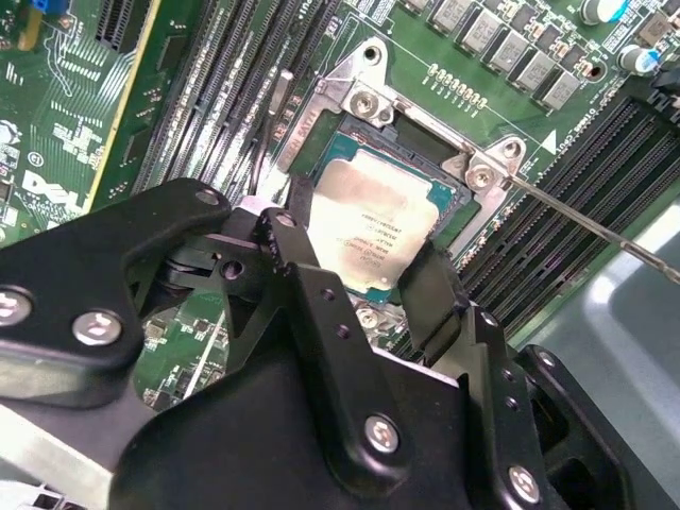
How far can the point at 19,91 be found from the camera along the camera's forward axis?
135 mm

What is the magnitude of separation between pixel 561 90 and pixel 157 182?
0.14m

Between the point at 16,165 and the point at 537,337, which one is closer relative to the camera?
the point at 16,165

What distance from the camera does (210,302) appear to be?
0.18 meters

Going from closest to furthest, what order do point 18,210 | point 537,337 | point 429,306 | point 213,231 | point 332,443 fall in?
point 332,443 → point 213,231 → point 429,306 → point 18,210 → point 537,337

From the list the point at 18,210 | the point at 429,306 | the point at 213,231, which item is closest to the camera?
the point at 213,231

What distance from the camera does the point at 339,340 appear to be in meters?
0.07

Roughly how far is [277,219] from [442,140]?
0.212 feet

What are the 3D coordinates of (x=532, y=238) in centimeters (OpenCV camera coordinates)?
(7.3, -0.5, 15.8)

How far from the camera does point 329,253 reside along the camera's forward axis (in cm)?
15.2

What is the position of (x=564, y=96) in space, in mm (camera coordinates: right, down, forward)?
(69, -48, 128)

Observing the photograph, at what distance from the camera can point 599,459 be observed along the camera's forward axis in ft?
0.29

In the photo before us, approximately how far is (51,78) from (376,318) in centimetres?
14.1

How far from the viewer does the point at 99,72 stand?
0.434ft

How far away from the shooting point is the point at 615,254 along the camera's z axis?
0.16m

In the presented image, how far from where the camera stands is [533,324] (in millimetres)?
177

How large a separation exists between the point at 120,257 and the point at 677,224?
0.592 feet

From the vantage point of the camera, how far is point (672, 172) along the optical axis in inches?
5.63

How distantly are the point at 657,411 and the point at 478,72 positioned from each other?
0.386 ft

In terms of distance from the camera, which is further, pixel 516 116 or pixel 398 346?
pixel 398 346

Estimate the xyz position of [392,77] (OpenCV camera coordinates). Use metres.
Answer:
(0.017, -0.055, 0.132)

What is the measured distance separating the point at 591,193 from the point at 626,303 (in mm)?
44

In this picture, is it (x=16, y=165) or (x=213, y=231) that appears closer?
(x=213, y=231)
